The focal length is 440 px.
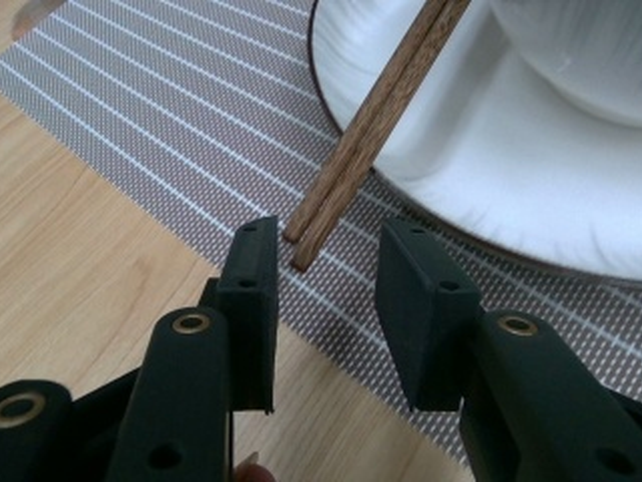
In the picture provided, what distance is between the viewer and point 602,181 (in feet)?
0.433

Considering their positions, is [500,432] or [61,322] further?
[61,322]

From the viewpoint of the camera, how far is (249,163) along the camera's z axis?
0.531ft

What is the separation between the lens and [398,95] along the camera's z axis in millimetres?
105

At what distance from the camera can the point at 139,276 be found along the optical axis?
0.147 metres

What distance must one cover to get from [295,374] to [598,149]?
0.370ft

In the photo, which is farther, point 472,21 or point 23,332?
point 472,21

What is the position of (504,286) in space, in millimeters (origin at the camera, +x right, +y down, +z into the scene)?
(53, 13, 130)

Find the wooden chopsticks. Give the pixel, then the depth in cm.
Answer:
(372, 125), 10.4 cm

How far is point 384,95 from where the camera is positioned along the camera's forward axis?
10.4 cm

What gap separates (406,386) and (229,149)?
11.6 centimetres

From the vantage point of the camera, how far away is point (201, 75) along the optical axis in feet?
0.615

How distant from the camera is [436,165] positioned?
141 millimetres

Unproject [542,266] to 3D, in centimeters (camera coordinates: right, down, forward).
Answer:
(4.8, 0.6, 9.9)

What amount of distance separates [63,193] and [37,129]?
0.145 feet

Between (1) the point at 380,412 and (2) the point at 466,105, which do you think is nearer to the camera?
(1) the point at 380,412

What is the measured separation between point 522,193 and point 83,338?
0.146m

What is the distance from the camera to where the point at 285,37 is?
19.1 centimetres
